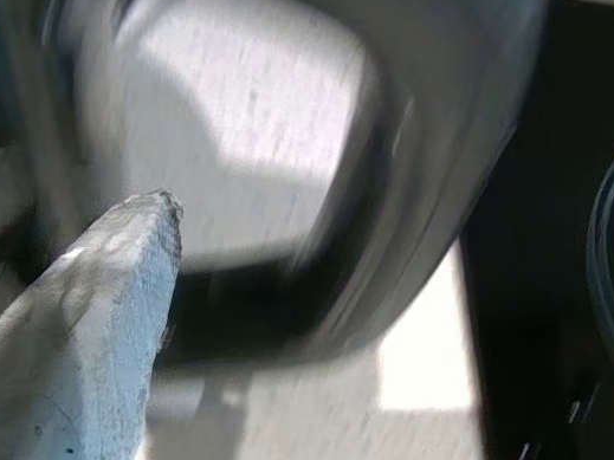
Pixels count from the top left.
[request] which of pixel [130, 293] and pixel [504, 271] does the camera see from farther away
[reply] pixel [504, 271]
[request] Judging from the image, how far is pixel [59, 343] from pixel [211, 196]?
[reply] 22.4 cm
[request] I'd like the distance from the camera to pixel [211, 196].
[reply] 31.4 cm
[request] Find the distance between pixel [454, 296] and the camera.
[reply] 31.5 cm
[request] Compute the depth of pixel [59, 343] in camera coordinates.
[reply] 9.1 cm
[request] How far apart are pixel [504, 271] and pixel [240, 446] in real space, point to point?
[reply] 13.3 cm
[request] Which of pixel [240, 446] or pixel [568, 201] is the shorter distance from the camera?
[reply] pixel [240, 446]
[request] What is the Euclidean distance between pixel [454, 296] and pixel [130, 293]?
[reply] 22.9 cm
